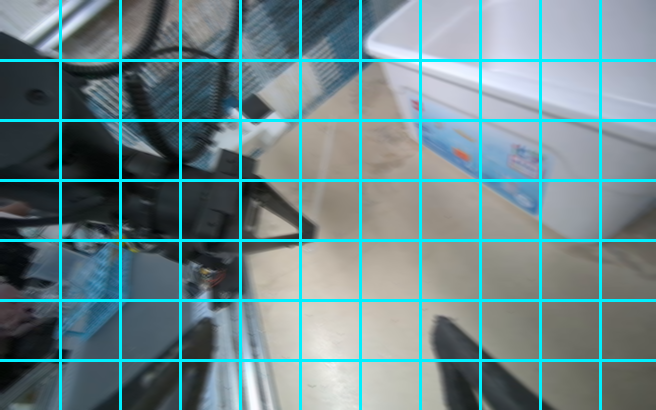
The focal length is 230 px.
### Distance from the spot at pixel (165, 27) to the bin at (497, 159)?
They're about 65.0 cm apart.

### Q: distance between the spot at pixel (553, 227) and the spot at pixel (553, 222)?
It comes to 0.8 cm.

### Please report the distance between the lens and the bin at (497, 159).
It's 24.2 cm away.

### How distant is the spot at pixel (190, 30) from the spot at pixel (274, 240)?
Estimated: 54.9 cm.

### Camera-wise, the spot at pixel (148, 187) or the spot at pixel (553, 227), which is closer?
the spot at pixel (148, 187)

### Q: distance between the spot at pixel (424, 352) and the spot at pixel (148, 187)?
29.4 cm

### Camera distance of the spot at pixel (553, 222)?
About 23.5 cm.

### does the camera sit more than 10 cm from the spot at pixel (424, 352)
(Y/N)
Y

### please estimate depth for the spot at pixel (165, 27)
Depth: 48.9 cm.

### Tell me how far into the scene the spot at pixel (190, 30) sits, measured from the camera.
Its depth is about 50.8 cm.

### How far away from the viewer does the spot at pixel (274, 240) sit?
Roughly 20.9 cm from the viewpoint.

